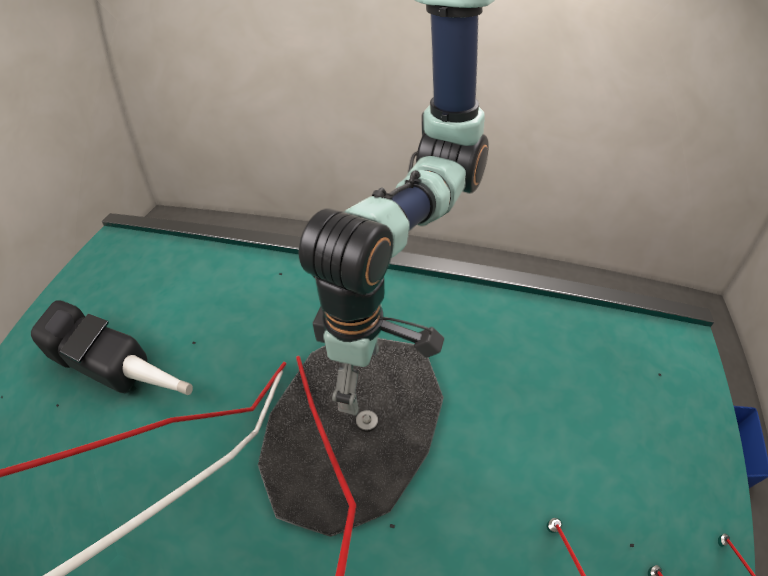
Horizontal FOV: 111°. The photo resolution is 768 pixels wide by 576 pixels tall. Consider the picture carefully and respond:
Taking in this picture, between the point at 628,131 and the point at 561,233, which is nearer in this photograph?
the point at 628,131

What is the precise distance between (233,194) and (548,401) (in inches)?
88.83

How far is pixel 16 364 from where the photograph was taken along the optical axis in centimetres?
71.3

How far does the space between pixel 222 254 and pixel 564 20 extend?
155.5 centimetres

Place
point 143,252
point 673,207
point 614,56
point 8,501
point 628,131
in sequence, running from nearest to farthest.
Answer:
point 8,501 → point 143,252 → point 614,56 → point 628,131 → point 673,207

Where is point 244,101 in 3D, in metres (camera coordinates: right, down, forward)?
(-0.749, -1.001, 1.867)

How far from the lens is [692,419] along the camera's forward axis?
615mm

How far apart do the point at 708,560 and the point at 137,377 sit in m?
1.130

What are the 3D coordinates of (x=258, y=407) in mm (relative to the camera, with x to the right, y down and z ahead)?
(-232, 221, 683)

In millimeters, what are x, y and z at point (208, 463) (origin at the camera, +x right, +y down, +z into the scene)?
(-308, 308, 599)

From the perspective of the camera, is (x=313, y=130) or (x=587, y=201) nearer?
(x=587, y=201)

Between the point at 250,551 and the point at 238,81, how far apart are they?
205.3 cm

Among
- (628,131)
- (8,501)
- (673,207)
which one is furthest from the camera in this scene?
(673,207)

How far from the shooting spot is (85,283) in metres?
0.925

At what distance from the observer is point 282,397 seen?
2.246ft

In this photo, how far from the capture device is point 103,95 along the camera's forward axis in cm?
183.3

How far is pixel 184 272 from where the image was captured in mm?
946

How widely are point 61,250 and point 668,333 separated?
2840 mm

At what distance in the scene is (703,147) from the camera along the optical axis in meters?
1.368

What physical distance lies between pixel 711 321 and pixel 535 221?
126.9 cm

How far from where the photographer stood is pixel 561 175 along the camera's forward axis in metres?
1.737

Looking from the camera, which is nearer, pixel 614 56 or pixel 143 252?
pixel 143 252

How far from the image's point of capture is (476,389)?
2.320 ft
